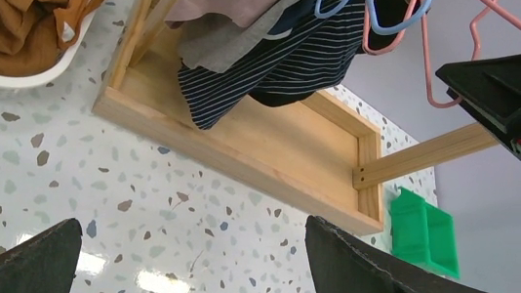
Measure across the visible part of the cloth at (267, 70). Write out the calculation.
Real size ≈ 21.5 cm
Endpoints: (188, 104), (362, 31)
Size in pixels = √((362 − 188)² + (104 − 31)²) = 189 px
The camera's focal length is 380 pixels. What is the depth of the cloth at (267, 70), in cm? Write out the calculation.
Distance = focal length × real size ÷ size in pixels = 380 × 21.5 ÷ 189 = 43.2 cm
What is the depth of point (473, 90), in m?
0.301
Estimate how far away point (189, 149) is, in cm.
55.9
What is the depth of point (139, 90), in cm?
55.4
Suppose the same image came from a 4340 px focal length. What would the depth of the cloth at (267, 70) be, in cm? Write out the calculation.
Distance = focal length × real size ÷ size in pixels = 4340 × 21.5 ÷ 189 = 493.7 cm
